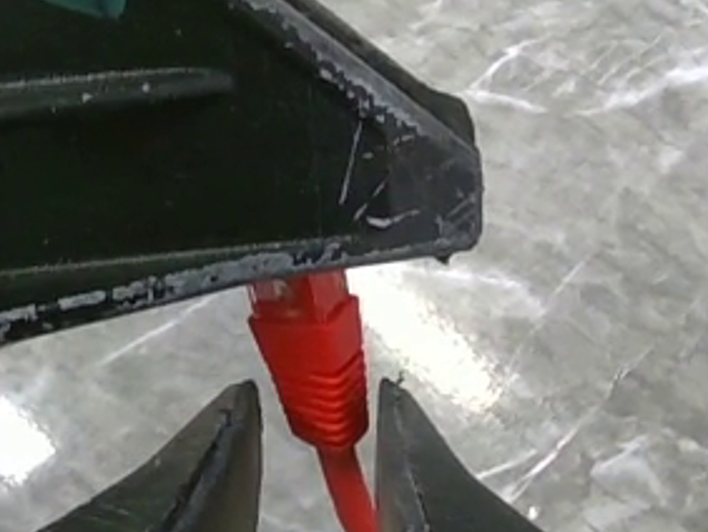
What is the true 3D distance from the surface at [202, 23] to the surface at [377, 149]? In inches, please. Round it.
Approximately 1 in

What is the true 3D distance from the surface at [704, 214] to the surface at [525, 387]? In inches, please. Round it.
Approximately 4 in

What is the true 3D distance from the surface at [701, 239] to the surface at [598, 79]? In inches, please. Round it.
Approximately 3 in

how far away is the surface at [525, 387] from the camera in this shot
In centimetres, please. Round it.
Approximately 34 cm

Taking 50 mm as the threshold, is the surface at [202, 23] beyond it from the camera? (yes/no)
Yes

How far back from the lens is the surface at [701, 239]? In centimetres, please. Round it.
Approximately 35 cm

